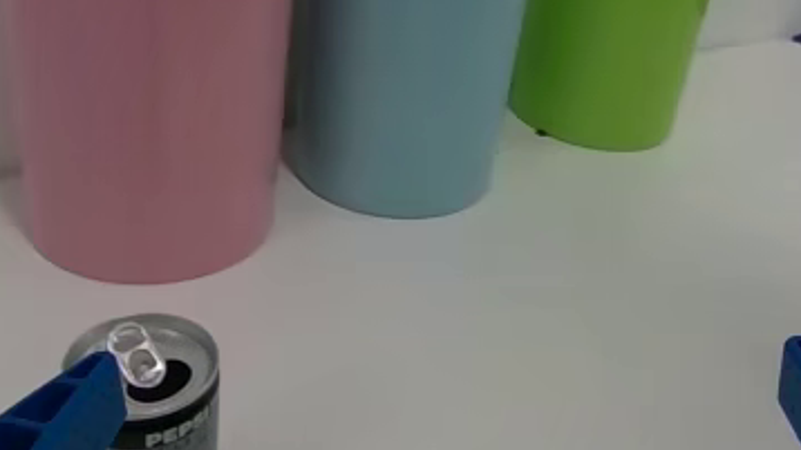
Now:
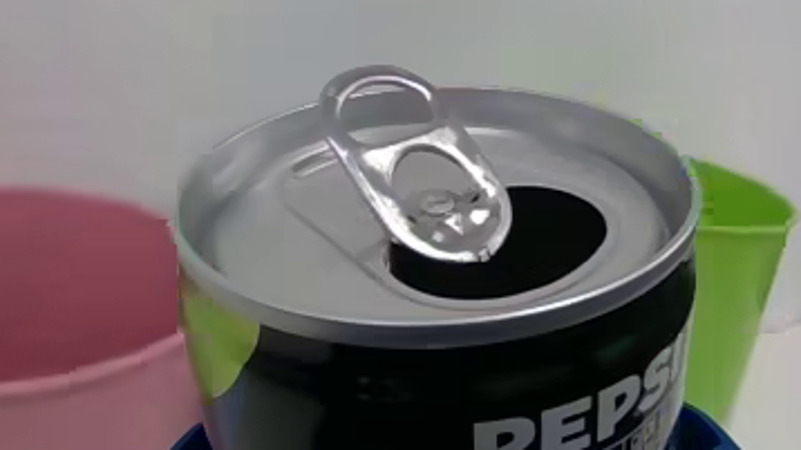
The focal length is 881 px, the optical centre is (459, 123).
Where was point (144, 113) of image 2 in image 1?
out of view
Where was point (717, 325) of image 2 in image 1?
out of view
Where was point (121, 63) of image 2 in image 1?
out of view
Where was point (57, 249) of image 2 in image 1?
out of view
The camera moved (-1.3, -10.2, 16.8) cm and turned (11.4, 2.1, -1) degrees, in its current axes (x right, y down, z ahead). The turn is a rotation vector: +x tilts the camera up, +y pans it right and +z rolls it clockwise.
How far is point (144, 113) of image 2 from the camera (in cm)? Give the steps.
In image 1: out of view, so can't triangulate
Depth by eye ~ 42.5 cm
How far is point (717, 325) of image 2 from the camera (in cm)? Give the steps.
In image 1: out of view, so can't triangulate
Depth by eye ~ 54.6 cm
